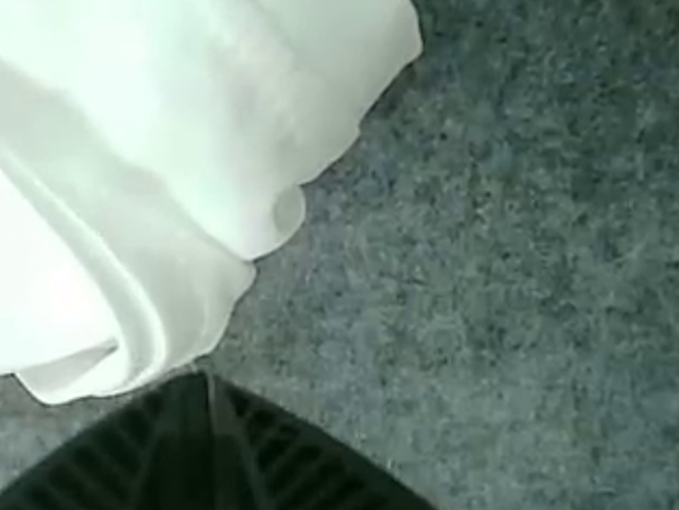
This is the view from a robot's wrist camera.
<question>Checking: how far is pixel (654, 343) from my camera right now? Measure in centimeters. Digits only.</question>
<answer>21.3</answer>
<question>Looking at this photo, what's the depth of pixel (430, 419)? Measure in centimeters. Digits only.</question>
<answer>21.4</answer>
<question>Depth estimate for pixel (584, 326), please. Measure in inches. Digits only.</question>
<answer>8.3</answer>
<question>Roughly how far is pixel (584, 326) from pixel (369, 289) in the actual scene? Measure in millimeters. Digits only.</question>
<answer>46</answer>
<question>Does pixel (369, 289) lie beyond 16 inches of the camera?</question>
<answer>no</answer>
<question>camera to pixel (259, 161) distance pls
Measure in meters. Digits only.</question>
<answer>0.158</answer>
